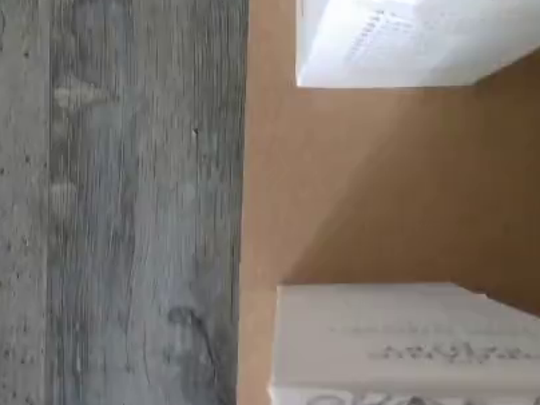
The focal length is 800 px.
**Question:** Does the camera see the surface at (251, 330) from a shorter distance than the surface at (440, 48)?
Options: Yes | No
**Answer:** No

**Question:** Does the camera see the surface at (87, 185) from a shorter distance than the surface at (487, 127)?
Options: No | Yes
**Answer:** No

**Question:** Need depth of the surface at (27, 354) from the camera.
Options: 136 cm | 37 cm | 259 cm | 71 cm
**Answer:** 37 cm

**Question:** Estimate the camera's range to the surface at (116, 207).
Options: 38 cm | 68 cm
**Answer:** 38 cm

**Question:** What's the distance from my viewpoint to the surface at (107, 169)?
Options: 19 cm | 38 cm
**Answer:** 38 cm

